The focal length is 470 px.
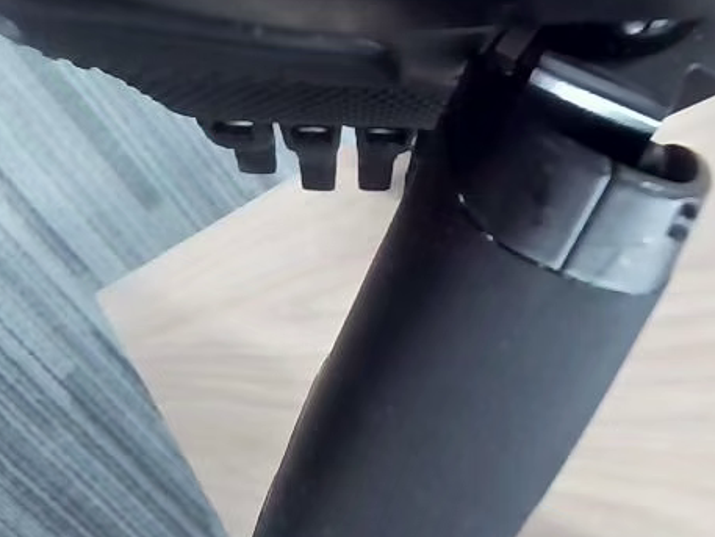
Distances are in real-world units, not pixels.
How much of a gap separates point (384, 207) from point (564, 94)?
177mm

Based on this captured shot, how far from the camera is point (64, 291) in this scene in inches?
22.45

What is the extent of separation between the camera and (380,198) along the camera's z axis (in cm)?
22.0

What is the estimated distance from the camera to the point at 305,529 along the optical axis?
64 millimetres

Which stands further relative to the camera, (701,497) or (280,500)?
(701,497)

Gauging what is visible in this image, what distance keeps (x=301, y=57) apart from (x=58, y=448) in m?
0.615

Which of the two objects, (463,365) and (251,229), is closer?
(463,365)

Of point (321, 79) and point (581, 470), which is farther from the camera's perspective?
point (581, 470)

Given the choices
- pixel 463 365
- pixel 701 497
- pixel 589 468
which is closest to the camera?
pixel 463 365

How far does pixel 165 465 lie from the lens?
1.972ft

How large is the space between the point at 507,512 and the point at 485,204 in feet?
0.108

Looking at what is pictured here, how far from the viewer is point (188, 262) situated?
0.372m

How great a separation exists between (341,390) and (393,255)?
18mm

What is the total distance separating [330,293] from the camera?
0.901 feet

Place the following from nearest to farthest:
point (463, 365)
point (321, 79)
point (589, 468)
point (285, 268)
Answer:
point (463, 365) → point (321, 79) → point (589, 468) → point (285, 268)

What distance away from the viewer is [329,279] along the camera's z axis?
0.888 feet

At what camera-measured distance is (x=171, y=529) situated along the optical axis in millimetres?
592

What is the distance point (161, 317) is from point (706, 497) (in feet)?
1.373

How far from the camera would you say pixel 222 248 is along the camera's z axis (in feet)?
1.085

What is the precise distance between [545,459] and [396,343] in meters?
0.019

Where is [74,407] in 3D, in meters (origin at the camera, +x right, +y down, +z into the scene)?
(-0.317, 0.156, 0.552)

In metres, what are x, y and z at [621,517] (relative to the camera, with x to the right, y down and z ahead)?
(0.117, 0.110, 0.202)

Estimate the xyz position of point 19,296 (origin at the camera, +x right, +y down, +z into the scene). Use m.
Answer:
(-0.371, 0.031, 0.541)
